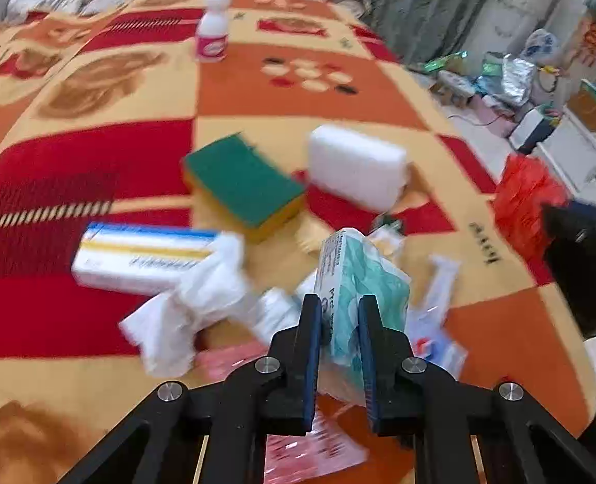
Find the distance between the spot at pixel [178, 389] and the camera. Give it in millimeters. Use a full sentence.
In camera coordinates, the spot at pixel [178, 389] has a depth of 72 mm.
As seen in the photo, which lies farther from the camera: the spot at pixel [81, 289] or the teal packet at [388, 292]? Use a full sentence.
Ranking the spot at pixel [81, 289] and the teal packet at [388, 292] by depth, the farther comes out as the spot at pixel [81, 289].
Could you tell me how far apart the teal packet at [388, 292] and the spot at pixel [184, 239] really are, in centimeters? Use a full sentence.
The estimated distance from the spot at pixel [184, 239] to the teal packet at [388, 292] is 15.1 cm.
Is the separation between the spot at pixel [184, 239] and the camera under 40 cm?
Yes
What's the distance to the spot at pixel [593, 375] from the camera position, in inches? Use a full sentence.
The estimated depth of the spot at pixel [593, 375] from the camera is 8.9 in.
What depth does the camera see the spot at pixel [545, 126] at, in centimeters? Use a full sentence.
From where the picture was taken, the spot at pixel [545, 126] is about 140.5 cm away.
